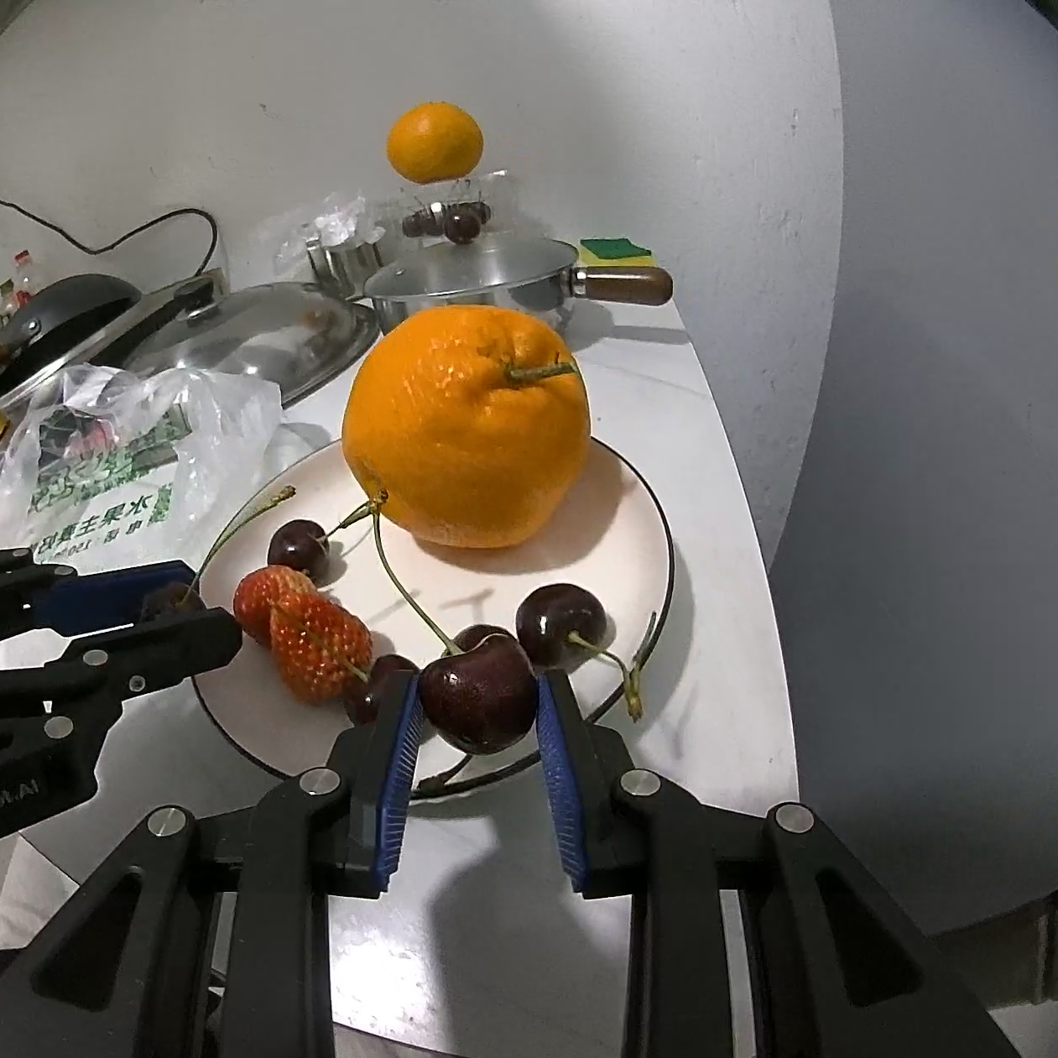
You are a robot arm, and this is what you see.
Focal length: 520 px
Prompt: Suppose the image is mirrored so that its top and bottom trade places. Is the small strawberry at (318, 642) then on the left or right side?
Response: left

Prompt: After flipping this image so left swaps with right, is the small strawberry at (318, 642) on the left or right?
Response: right

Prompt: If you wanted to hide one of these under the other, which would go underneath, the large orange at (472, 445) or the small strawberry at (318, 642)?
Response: the small strawberry

